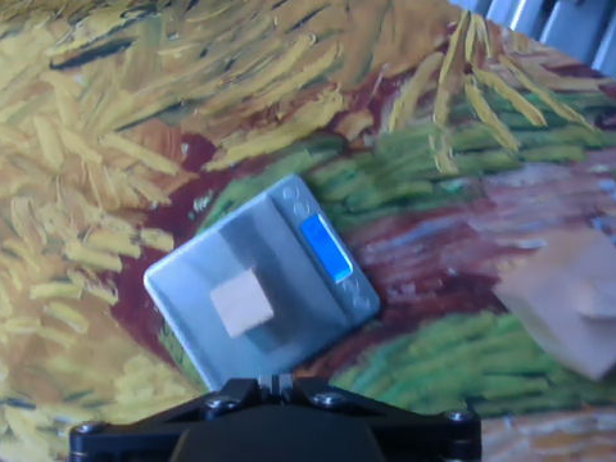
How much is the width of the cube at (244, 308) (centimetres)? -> 3
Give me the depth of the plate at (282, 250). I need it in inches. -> 15
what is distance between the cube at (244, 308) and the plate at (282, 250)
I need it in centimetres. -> 5
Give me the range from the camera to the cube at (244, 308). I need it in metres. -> 0.35
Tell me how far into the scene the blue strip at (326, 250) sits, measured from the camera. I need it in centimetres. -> 38
